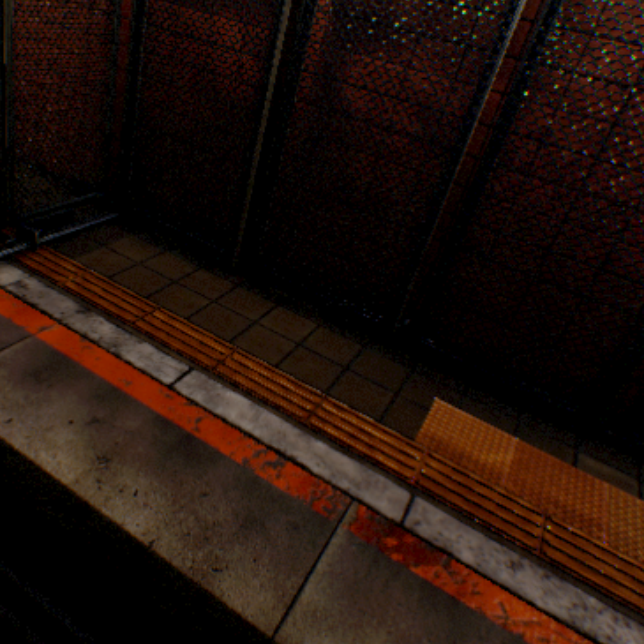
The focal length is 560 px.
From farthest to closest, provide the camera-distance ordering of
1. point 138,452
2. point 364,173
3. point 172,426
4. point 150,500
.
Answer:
point 364,173 → point 172,426 → point 138,452 → point 150,500

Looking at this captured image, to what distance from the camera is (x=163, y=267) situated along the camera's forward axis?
13.6 ft

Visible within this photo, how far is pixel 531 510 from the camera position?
3098 mm

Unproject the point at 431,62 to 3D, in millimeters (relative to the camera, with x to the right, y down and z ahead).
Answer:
(576, -1425, 3160)

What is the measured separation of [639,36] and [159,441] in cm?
313

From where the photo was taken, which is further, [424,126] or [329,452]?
[424,126]

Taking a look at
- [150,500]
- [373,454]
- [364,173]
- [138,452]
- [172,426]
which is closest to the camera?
[150,500]

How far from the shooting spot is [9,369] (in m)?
2.84

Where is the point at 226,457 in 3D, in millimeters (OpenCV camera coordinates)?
(-491, 676, 2800)

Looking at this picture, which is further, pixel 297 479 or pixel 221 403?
pixel 221 403

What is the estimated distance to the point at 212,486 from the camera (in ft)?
8.64

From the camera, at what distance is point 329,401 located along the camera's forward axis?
11.0 ft

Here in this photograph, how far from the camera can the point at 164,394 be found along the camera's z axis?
304 cm

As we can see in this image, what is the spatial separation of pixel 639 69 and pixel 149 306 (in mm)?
2959

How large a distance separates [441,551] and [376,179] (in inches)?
82.6

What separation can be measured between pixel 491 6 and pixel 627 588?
286 cm

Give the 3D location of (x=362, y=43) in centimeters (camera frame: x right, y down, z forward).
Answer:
(21, -160, 325)

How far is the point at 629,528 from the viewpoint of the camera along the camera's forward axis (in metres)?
3.21

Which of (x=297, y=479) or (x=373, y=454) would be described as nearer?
(x=297, y=479)

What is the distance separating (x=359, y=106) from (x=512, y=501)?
235 centimetres

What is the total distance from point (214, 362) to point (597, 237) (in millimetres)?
2201

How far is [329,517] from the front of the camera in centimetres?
269

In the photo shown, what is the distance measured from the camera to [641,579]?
2.92 m
